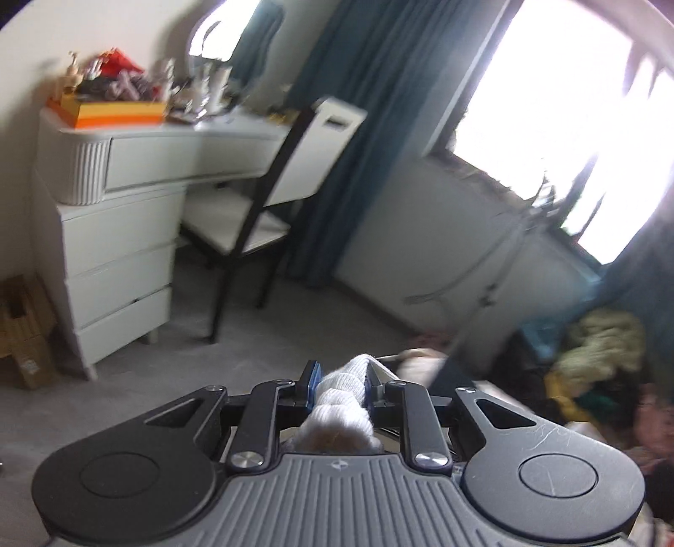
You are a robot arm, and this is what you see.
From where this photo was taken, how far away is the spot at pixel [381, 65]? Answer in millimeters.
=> Roughly 1232 millimeters from the viewpoint.
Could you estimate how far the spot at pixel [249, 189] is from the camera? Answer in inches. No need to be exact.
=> It's 59 inches away.
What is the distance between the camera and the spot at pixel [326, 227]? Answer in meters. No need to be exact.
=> The spot at pixel [326, 227] sits about 1.59 meters away.
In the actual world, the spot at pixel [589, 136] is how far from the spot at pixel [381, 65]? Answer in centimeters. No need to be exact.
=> Looks like 114 centimeters.
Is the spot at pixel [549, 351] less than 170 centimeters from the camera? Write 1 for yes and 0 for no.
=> 1
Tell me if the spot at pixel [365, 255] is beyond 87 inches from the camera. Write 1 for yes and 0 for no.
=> 0
